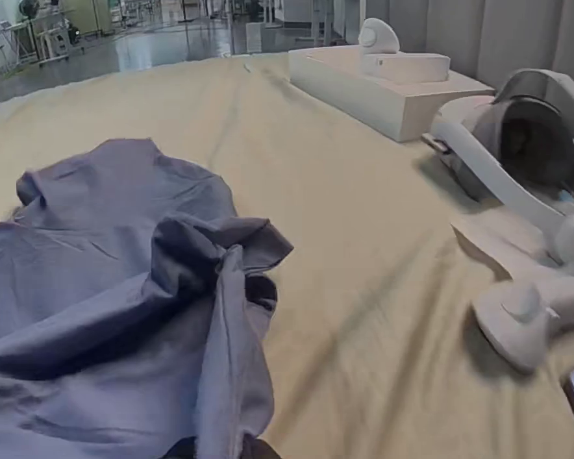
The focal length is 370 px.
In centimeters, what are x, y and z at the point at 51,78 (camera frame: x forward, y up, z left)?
(340.9, 183.3, 252.9)

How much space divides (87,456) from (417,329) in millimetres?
201

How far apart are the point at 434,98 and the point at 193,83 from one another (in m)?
0.436

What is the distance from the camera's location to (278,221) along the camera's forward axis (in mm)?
305

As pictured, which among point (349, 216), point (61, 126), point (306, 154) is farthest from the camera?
point (61, 126)

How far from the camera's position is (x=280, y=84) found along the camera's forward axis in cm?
64.5

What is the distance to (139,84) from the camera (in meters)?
0.701

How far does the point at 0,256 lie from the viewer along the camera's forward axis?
0.228 m

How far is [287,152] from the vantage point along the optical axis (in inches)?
16.10

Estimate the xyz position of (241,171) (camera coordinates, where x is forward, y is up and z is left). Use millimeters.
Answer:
(371, 59, 45)

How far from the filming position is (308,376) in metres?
0.191

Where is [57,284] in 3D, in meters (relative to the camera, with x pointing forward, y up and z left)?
(0.212, -0.033, 0.153)

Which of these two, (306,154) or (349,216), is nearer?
(349,216)

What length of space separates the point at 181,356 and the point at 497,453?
0.181 meters

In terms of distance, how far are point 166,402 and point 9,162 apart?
0.457 m

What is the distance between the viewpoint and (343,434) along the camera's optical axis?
0.541 feet

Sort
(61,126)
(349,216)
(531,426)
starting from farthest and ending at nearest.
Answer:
(61,126)
(349,216)
(531,426)

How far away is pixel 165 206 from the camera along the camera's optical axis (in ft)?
0.939

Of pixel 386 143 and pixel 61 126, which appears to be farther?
pixel 61 126

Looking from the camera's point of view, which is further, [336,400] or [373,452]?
[336,400]

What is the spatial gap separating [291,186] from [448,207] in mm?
153

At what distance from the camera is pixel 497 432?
0.547 feet

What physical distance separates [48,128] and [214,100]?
0.919ft
